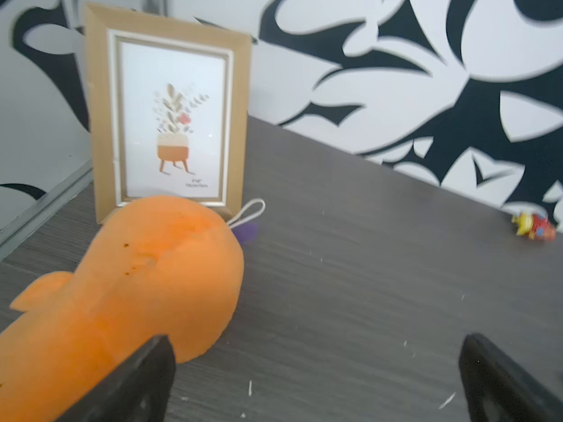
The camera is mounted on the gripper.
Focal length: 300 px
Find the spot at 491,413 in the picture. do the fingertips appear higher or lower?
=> The fingertips are higher in the picture.
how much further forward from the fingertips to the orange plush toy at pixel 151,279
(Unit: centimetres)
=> Something like 8.7 cm.
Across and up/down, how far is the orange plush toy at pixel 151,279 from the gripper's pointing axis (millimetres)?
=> Move 104 mm to the left and 53 mm down.
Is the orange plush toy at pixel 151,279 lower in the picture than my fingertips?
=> No.
